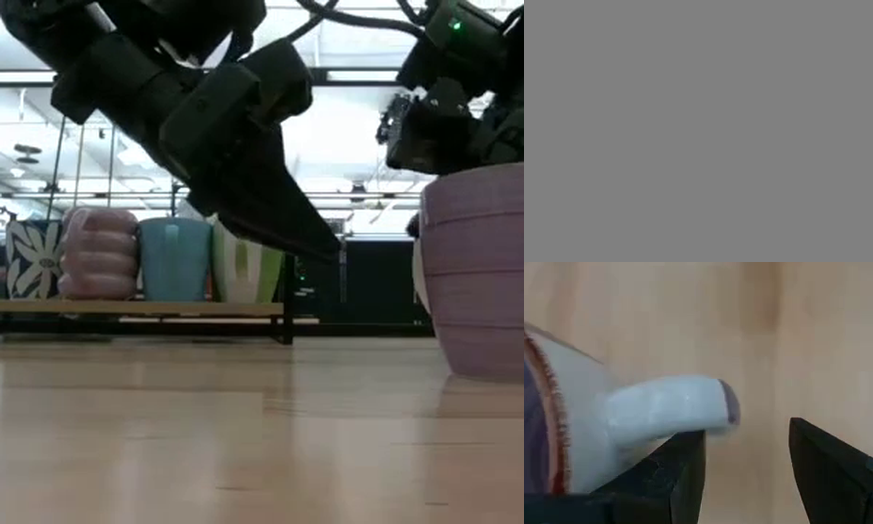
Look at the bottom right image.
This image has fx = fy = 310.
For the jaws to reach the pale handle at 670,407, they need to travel 23 mm to the left, 22 mm up and 28 mm back.
